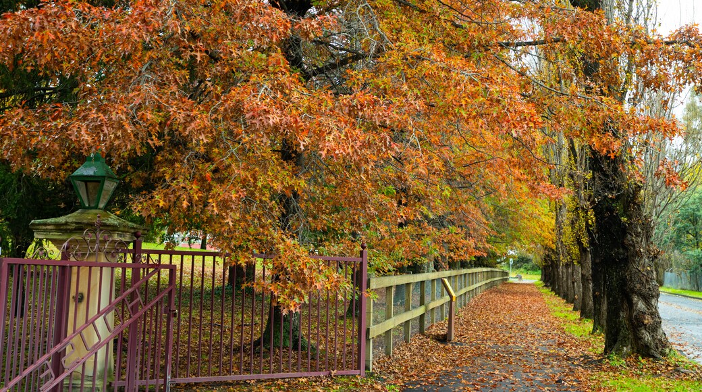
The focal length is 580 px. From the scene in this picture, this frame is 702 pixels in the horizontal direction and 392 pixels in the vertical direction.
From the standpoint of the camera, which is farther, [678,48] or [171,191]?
[678,48]

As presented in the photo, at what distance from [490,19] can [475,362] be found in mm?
5673

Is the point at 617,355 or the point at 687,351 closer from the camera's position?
the point at 617,355

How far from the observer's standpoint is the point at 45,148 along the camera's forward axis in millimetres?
5949

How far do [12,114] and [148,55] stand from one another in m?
1.70

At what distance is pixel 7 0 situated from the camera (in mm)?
9141

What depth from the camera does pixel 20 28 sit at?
233 inches

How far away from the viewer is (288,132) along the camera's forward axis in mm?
5867

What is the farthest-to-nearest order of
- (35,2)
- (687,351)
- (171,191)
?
(687,351), (35,2), (171,191)

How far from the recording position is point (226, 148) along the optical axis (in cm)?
674

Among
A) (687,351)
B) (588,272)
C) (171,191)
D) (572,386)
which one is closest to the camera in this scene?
(171,191)

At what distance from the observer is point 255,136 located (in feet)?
19.5

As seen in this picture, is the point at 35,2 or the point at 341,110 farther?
the point at 35,2

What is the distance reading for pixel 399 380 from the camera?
8242mm

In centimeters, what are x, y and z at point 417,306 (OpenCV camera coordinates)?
(150, 248, 1315)

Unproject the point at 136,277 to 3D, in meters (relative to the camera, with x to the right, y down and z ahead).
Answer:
(-2.26, 0.86, 6.15)

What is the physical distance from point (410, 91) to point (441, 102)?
0.43 m

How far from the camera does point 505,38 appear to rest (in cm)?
945

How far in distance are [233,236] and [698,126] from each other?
43.0 feet

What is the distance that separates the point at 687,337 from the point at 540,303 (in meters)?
12.0

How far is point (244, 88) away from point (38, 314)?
2.81 metres

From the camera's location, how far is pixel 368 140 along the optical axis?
6414 millimetres

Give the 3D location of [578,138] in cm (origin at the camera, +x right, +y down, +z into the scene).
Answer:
(370, -93, 948)
